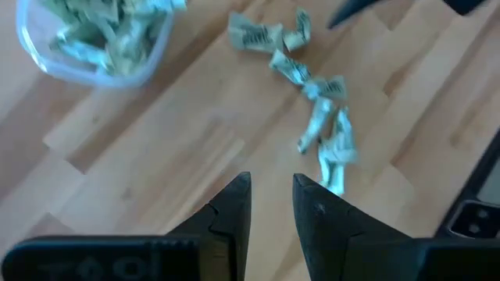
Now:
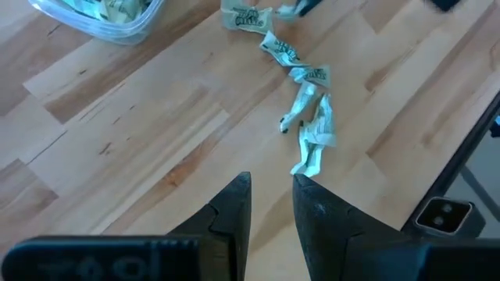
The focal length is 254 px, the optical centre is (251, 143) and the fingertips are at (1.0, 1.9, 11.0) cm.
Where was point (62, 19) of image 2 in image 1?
[68, 78]
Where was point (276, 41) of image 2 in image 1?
[286, 59]
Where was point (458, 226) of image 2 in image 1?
[496, 234]
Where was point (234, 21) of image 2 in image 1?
[242, 41]
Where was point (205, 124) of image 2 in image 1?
[222, 155]
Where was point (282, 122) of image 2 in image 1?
[299, 143]
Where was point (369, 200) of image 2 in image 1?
[395, 212]
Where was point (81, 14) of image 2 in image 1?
[85, 68]
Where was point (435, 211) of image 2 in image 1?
[469, 217]
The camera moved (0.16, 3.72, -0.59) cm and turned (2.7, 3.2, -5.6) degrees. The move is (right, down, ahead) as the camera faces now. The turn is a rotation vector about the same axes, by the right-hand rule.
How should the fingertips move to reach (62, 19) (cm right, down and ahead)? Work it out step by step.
In image 1: (68, 78)
Lens distortion: small
With the camera's turn undone = (68, 78) rotated by (-2.7, -3.2, 5.6) degrees = (55, 69)
Disparity in y = 69 - 19 = 50 px
Pixels from centre = 69 - 143 = -74 px
Depth = (focal length * move down - pixels from centre * move ahead) / disparity = (254 * 3.72 - (-74) * (-0.59)) / 50 = (944.88 - 43.66) / 50 = 901.22 / 50 = 18.0 cm
Right of the camera ~ -13.6 cm
Down from the camera ~ -8.9 cm
Offset = (right, down, depth) - fingertips = (-13.6, -8.9, 18.0) - (1.0, 1.9, 11.0) = (-14.6, -10.8, 7.0) cm
Would the fingertips close on that exact spot? no
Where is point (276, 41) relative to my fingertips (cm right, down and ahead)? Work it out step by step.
In image 1: (286, 59)
Lens distortion: small
With the camera's turn undone = (286, 59) rotated by (-2.7, -3.2, 5.6) degrees = (279, 76)
Disparity in y = 76 - 41 = 35 px
Pixels from centre = 76 - 143 = -67 px
Depth = (focal length * move down - pixels from centre * move ahead) / disparity = (254 * 3.72 - (-67) * (-0.59)) / 35 = (944.88 - 39.53) / 35 = 905.35 / 35 = 25.9 cm
Right of the camera = (x - centre x) * depth / focal length = (276 - 251) * 25.9 / 254 = 2.5 cm
Down from the camera = (y - centre y) * depth / focal length = (41 - 143) * 25.9 / 254 = -10.4 cm
Offset = (right, down, depth) - fingertips = (2.5, -10.4, 25.9) - (1.0, 1.9, 11.0) = (1.5, -12.3, 14.9) cm
Would the fingertips close on that exact spot? no
